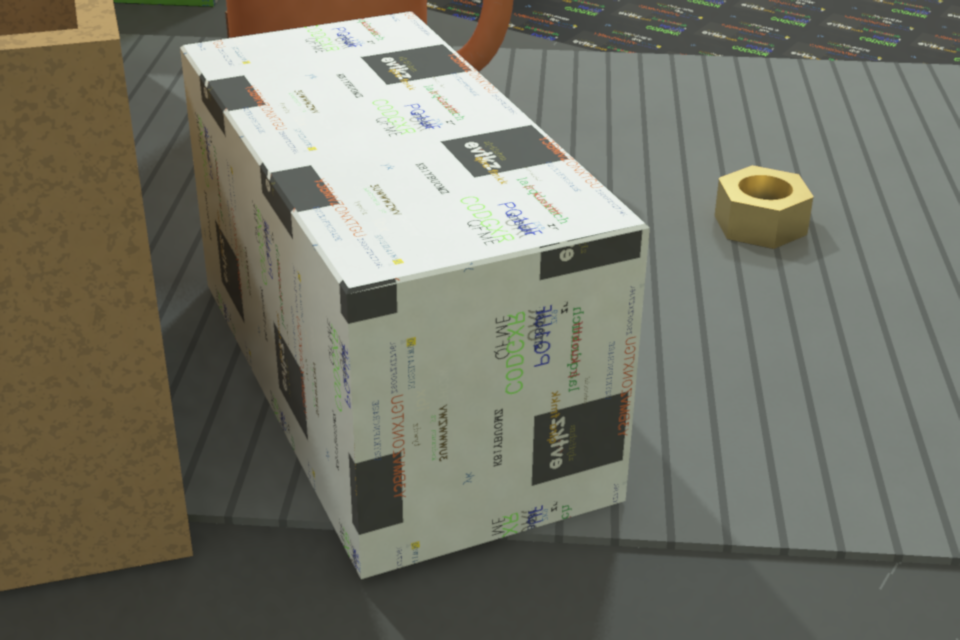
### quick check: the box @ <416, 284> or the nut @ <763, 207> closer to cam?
The box.

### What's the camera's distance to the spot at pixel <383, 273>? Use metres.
About 0.260 m.

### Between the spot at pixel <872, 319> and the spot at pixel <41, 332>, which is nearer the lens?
The spot at pixel <41, 332>.

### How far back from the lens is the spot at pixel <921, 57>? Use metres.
About 2.417 m.

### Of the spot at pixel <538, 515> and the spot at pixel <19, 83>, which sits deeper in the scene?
The spot at pixel <538, 515>.

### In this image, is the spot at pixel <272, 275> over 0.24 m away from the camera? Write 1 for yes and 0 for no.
1

